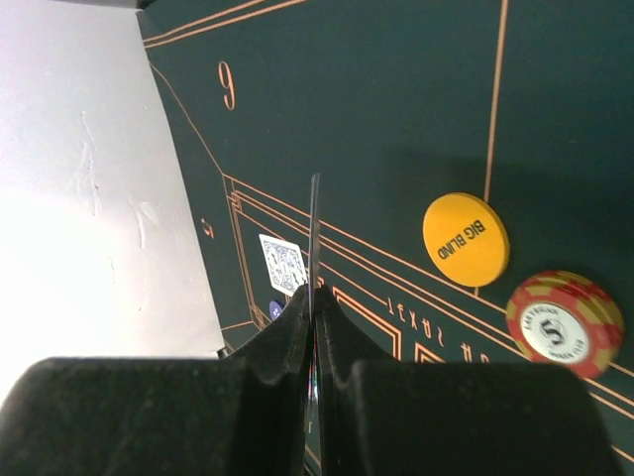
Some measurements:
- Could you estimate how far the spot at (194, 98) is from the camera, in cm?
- ~46.3 cm.
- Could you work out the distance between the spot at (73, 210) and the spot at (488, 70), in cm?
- ~63.2 cm.
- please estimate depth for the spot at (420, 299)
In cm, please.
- ~23.7 cm.
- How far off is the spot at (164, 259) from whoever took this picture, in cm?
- ~70.5 cm.
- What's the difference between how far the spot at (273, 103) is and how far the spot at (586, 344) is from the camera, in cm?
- ~16.5 cm.
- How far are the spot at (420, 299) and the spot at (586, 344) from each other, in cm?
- ~10.0 cm.
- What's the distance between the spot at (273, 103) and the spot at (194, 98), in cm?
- ~20.0 cm.
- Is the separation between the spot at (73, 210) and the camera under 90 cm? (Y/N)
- Y.
